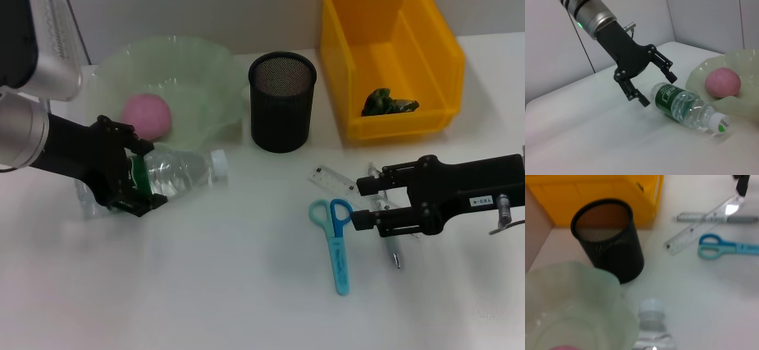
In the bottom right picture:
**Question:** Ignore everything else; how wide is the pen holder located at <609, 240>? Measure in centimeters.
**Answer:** 7.5 cm

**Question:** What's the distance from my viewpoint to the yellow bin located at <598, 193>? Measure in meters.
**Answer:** 0.358 m

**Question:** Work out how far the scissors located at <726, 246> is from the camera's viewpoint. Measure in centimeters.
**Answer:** 34.5 cm

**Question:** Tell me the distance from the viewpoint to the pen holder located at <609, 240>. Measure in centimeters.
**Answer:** 26.4 cm

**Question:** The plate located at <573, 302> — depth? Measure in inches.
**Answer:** 13.0 in

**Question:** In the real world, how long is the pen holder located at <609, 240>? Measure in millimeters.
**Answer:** 127 mm

